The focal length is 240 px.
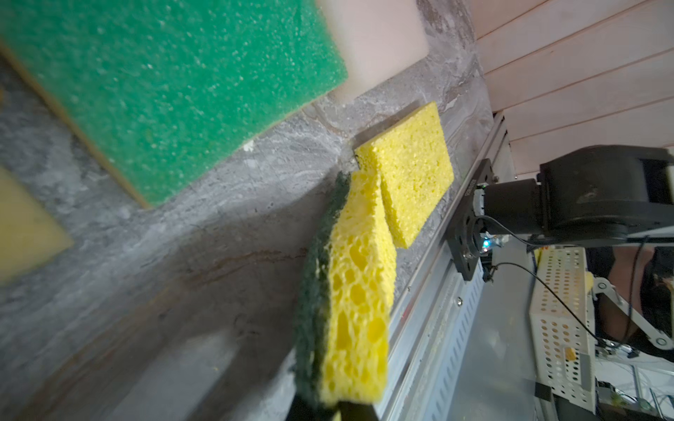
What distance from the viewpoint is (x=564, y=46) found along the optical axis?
0.408 m

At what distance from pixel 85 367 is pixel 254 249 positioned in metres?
0.061

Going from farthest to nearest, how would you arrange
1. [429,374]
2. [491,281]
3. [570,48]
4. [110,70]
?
[570,48], [491,281], [429,374], [110,70]

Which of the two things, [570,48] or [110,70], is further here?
[570,48]

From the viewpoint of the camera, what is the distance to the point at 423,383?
20.2 centimetres

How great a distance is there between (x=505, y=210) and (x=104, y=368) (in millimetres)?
358

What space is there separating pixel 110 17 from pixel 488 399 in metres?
0.454

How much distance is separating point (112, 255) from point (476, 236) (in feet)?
1.068

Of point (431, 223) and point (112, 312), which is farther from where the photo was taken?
point (431, 223)

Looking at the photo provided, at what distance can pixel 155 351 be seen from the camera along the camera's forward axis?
0.270 ft

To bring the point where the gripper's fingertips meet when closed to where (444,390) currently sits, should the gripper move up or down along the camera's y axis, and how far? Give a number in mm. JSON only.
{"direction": "down", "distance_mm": 107}

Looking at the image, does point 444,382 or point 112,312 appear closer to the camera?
point 112,312

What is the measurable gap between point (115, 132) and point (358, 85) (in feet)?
0.374

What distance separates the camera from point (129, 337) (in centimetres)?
7.8

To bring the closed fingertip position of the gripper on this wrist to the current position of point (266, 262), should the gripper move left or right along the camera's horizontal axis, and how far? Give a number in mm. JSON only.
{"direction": "left", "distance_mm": 31}

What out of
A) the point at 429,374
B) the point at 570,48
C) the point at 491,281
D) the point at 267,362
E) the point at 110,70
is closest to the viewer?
the point at 110,70

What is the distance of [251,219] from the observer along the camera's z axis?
4.29 inches

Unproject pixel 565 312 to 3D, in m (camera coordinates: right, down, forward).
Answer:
(0.449, 0.174, 0.451)

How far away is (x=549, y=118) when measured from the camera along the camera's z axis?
18.29 inches

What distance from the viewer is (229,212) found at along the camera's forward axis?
0.335 ft

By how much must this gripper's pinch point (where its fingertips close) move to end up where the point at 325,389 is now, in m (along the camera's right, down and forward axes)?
(-0.001, -0.008, -0.033)

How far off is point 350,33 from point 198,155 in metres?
0.104

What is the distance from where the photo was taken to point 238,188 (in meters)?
0.106

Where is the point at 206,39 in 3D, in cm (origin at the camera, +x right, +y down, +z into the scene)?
(-4.3, -5.7, 8.1)

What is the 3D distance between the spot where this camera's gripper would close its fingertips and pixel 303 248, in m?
0.049

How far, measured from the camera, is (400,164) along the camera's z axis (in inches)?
6.70

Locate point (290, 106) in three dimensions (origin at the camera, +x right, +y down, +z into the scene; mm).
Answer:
(-18, -45, 103)
